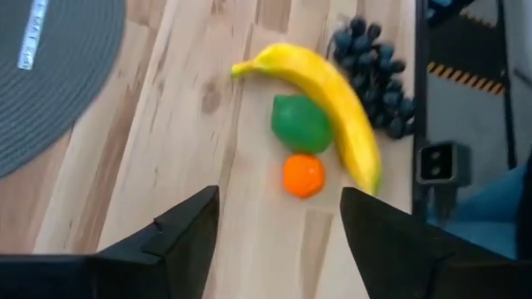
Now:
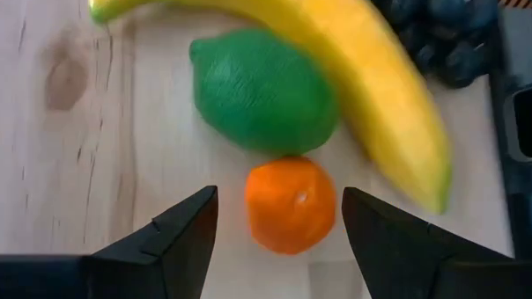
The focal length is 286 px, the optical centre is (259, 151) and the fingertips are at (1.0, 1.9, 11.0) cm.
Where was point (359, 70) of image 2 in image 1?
[344, 121]
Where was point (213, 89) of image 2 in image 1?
[281, 118]
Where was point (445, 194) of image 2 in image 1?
[377, 186]
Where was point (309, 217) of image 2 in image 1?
[312, 181]
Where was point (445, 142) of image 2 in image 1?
[379, 161]
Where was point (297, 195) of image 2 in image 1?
[308, 170]
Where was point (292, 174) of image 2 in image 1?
[309, 159]
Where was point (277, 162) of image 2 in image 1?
[302, 155]
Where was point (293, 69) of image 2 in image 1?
[316, 116]
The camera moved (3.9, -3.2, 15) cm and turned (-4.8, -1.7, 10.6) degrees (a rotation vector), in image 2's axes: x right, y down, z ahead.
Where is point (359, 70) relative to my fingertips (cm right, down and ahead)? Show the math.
Same point in image 1: (344, 121)
Lens distortion: small
With the camera's turn undone = (344, 121) rotated by (4.8, 1.7, -10.6) degrees = (345, 80)
Parallax in x = 345 - 359 = -14 px
Pixels from centre = 345 - 259 = 86 px
Depth = (focal length × move right - pixels from centre × move ahead) / parallax = (286 × 3.9 - 86 × 15) / (-14) = (1115.4 - 1290) / (-14) = -174.6 / (-14) = 12.5 cm
Right of the camera = (x - centre x) × depth / focal length = (359 - 259) × 12.5 / 286 = 4.4 cm
Down from the camera = (y - centre y) × depth / focal length = (70 - 151) × 12.5 / 286 = -3.5 cm
Offset = (right, down, depth) - fingertips = (4.4, -3.5, 12.5) - (1.0, 1.9, 11.0) = (3.4, -5.4, 1.5) cm
Is that point where the fingertips would close? no
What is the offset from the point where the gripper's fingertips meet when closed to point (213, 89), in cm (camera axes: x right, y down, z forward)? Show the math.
Same point in image 1: (281, 118)
Lens distortion: small
With the camera's turn undone = (281, 118) rotated by (4.8, 1.7, -10.6) degrees = (281, 89)
Parallax in x = 281 - 213 = 68 px
Pixels from centre = 281 - 259 = 22 px
Depth = (focal length × move right - pixels from centre × move ahead) / parallax = (286 × 3.9 - 22 × 15) / 68 = (1115.4 - 330) / 68 = 785.4 / 68 = 11.5 cm
Right of the camera = (x - centre x) × depth / focal length = (213 - 259) × 11.5 / 286 = -1.8 cm
Down from the camera = (y - centre y) × depth / focal length = (89 - 151) × 11.5 / 286 = -2.5 cm
Offset = (right, down, depth) - fingertips = (-1.8, -2.5, 11.5) - (1.0, 1.9, 11.0) = (-2.8, -4.4, 0.5) cm
Is that point where the fingertips would close? no
